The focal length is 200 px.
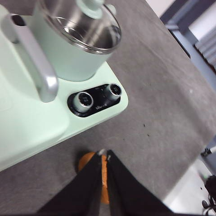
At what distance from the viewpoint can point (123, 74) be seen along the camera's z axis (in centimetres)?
58.7

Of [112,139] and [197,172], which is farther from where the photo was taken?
[197,172]

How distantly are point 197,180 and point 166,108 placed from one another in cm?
21.0

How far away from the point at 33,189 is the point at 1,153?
109mm

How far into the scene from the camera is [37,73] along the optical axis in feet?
0.910

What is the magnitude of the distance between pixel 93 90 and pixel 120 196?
1.104 feet

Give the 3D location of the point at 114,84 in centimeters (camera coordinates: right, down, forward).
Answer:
(1.4, -4.9, 42.3)

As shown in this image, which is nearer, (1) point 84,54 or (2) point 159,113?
(1) point 84,54

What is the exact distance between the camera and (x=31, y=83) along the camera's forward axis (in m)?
0.293

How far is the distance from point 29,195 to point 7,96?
0.151 m

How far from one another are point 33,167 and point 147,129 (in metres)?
0.299

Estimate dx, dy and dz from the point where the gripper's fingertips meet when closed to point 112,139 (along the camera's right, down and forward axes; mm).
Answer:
(12, 40, 322)

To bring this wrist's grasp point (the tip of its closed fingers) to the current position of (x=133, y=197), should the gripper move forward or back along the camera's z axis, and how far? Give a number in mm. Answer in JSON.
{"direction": "back", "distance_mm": 49}

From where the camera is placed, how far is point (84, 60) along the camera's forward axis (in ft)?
1.123

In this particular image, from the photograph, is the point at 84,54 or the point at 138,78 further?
the point at 138,78

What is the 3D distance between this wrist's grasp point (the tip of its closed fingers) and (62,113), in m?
0.188

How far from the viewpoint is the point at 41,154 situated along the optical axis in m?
0.345

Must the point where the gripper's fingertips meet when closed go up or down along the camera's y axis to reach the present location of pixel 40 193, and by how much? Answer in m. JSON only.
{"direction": "down", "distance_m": 0.102}

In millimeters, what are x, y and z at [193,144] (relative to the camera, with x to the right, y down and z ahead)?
(248, 106, 599)

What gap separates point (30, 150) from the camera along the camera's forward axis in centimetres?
26.0

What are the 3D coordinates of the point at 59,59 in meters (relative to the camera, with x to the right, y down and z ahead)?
(-0.080, -0.081, 0.339)

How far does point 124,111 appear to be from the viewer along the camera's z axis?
0.510 m

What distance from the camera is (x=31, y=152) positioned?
270 mm

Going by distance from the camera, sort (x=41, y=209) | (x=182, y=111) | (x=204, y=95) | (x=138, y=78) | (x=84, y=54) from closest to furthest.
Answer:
(x=41, y=209) → (x=84, y=54) → (x=138, y=78) → (x=182, y=111) → (x=204, y=95)

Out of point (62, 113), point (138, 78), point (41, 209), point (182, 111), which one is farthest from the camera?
point (182, 111)

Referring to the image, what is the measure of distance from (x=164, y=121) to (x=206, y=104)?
288 mm

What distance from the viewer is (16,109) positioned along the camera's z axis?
10.39 inches
